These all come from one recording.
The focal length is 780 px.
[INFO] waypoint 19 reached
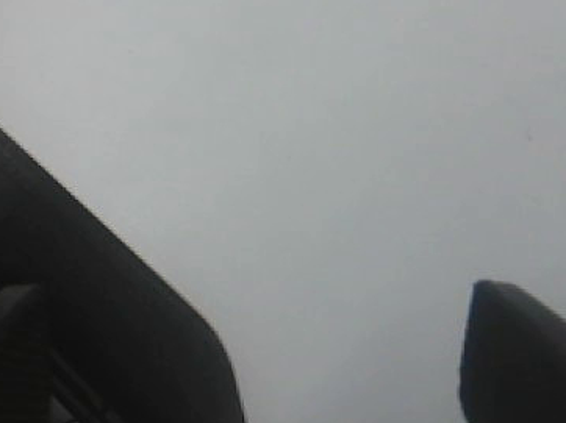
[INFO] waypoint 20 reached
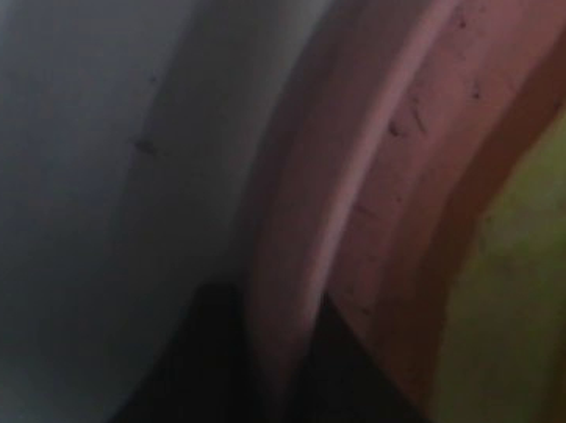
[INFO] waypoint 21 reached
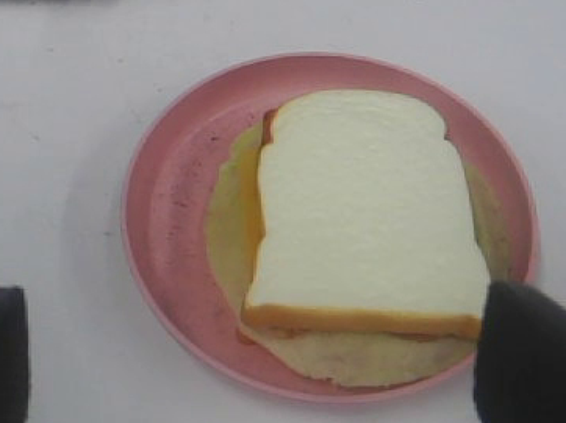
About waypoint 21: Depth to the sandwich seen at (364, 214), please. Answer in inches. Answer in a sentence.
I'd say 14.4 inches.
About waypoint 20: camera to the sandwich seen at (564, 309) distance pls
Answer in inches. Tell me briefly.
Somewhere near 5.0 inches.
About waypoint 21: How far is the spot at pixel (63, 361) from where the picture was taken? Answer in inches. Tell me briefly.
Close to 14.8 inches.
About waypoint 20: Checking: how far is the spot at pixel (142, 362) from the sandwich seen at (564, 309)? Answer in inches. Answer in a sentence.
I'd say 2.6 inches.
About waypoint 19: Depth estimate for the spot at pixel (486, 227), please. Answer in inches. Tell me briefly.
Close to 12.5 inches.
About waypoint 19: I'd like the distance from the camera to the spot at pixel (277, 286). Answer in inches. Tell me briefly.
Estimated at 12.5 inches.
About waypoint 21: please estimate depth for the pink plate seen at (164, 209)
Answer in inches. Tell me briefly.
16.4 inches or so.
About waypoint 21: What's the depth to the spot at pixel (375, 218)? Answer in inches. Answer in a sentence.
It's about 14.4 inches away.
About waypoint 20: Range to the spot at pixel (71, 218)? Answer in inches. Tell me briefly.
4.4 inches.
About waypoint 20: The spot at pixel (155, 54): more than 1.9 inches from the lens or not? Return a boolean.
true
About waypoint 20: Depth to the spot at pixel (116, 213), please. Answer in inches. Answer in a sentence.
That's 4.5 inches.
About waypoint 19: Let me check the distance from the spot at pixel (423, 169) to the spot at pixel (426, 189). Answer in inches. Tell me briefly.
0.3 inches or so.
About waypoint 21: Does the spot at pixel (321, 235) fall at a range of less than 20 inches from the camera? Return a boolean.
true
